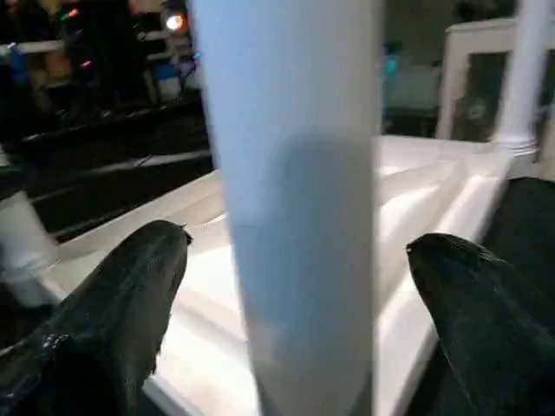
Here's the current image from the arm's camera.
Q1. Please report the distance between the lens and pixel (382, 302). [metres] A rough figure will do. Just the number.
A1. 0.24

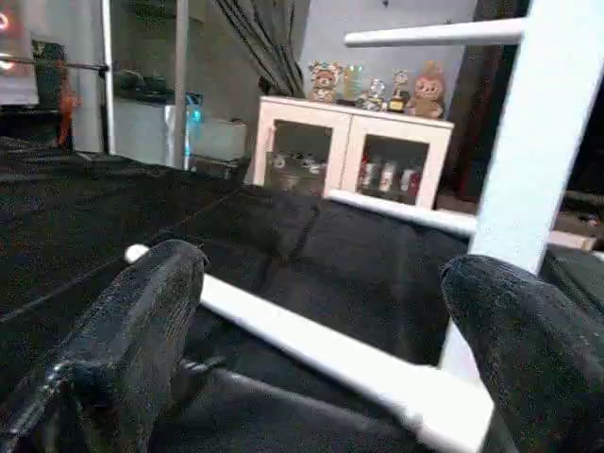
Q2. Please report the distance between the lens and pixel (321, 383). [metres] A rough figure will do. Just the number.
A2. 0.27

